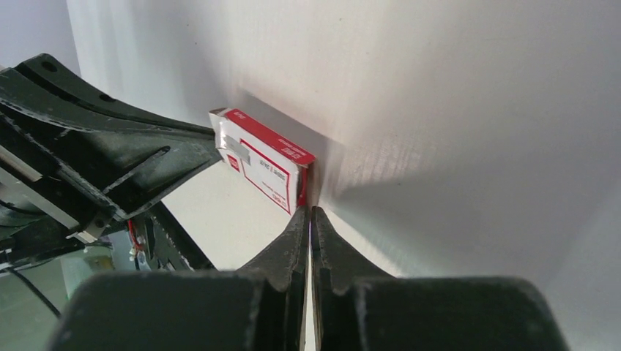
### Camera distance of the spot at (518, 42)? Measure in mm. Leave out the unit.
84

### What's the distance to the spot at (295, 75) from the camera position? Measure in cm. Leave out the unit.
15.2

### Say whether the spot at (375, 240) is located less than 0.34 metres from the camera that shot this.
yes

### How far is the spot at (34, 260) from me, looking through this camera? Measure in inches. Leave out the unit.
15.0

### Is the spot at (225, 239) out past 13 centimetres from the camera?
yes

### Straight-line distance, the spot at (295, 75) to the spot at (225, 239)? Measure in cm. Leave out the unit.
16.1

